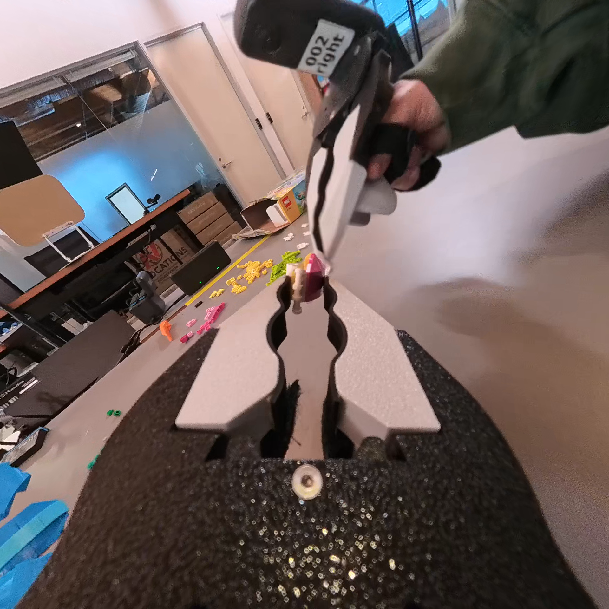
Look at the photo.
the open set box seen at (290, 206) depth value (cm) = 58.4
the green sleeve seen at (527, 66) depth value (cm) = 16.7
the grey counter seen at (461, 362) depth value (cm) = 16.4
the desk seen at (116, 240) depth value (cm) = 142.0
